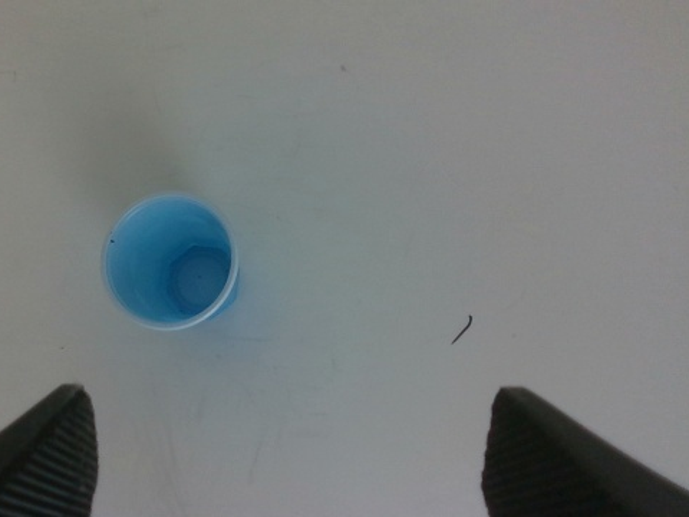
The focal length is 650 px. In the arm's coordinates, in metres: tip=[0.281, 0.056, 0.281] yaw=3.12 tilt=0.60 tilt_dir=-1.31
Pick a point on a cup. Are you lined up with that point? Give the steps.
Cup: pixel (172, 262)
Going straight down, the gripper lands at: (358, 413)
Error right in the picture ~ -0.112 m
Error up in the picture ~ 0.092 m
Picture right, in the arm's axes = (cos(yaw), sin(yaw)) = (cos(3.12), sin(3.12)) = (-1.000, 0.022)
Picture up, in the arm's axes = (-sin(yaw), cos(yaw)) = (-0.022, -1.000)
Move = error right * picture right + error up * picture up = -0.112 * (-1.000, 0.022) + 0.092 * (-0.022, -1.000) = (0.110, -0.094) m
New position = tip + move = (0.281, 0.056) + (0.110, -0.094) = (0.391, -0.038) m
Distance to move = sqrt(0.110**2 + (-0.094)**2) = 0.145 m
Lined up (within 0.02 m)? 0.145 >= 0.02, so no
